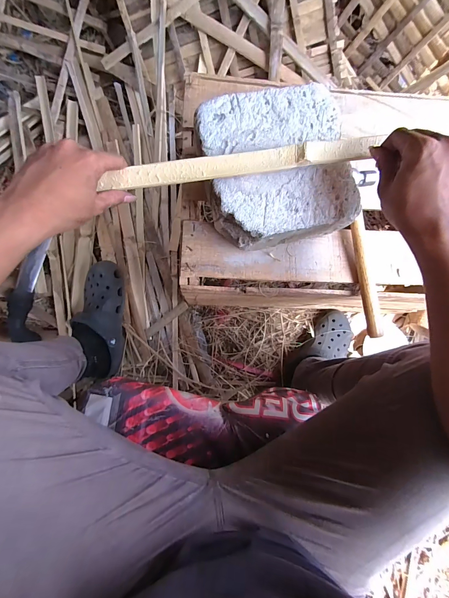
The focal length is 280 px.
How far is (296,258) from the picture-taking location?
0.45 m

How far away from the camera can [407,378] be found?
13.30 inches

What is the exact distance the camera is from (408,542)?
318 mm

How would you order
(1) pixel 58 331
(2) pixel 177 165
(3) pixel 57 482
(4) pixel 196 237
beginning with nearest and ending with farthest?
(3) pixel 57 482 < (2) pixel 177 165 < (4) pixel 196 237 < (1) pixel 58 331

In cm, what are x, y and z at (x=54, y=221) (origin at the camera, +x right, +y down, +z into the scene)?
(-17.0, -7.8, 28.0)

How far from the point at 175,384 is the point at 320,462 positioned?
418 mm

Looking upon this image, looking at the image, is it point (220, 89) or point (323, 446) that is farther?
point (220, 89)

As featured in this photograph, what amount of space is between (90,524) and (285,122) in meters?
0.52

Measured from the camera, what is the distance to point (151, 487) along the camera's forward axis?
349 millimetres

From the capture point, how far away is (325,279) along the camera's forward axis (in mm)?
450

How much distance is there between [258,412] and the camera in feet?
1.68

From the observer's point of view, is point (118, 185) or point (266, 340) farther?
point (266, 340)

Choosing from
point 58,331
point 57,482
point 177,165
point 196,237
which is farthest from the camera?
point 58,331

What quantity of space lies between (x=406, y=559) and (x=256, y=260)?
91.3 cm

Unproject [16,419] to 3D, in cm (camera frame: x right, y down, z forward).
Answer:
(-20.1, 11.7, 27.1)

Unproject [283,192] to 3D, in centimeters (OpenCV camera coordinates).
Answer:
(7.7, -13.8, 36.2)

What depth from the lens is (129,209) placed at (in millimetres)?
727

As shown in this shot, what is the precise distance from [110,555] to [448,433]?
1.228ft

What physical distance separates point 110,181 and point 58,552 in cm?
39.7

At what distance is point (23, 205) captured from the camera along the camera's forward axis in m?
0.26

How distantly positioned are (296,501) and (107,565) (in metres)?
0.22

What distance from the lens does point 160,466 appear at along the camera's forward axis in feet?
1.26

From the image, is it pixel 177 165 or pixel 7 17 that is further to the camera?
pixel 7 17
